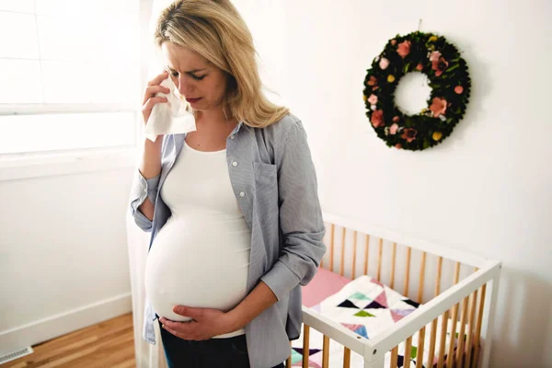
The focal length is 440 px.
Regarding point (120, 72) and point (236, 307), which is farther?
point (120, 72)

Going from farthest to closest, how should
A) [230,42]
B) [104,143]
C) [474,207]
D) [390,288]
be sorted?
[104,143] > [390,288] > [474,207] > [230,42]

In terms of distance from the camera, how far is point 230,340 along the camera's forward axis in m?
1.00

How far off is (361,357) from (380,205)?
0.75 m

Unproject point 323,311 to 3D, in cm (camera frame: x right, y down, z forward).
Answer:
(20, 53, 183)

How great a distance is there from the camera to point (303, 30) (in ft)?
7.45

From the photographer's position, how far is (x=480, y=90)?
163 cm

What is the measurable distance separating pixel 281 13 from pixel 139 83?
84cm

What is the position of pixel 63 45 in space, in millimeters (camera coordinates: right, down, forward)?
(-1041, -677, 2133)

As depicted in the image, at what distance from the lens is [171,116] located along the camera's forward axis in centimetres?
104

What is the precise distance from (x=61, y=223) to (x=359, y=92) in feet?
5.31

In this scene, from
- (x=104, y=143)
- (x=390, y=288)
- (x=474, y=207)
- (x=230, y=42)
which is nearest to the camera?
(x=230, y=42)

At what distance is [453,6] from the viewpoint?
1668 mm

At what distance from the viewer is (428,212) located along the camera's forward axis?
1875 millimetres

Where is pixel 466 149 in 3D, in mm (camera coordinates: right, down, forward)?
(747, -135, 1708)

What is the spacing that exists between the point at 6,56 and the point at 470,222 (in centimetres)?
214

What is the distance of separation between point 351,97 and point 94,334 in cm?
180

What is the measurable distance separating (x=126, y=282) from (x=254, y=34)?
5.17 ft

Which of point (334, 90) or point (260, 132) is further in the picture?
point (334, 90)

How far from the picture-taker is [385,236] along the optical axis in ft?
6.49

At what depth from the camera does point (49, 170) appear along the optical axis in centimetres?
212

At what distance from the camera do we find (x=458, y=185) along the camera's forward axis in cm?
175

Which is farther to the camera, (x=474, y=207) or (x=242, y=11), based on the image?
(x=242, y=11)
